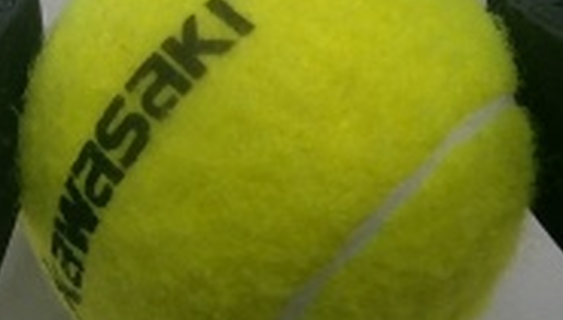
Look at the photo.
Query: From the camera's point of view, is the spot at [205, 284] or the spot at [555, 208] farther away?
Result: spot at [555, 208]
Query: Find the fuzzy yellow tennis ball. Give the pixel, then the depth in cm.
Result: [275, 147], 7 cm
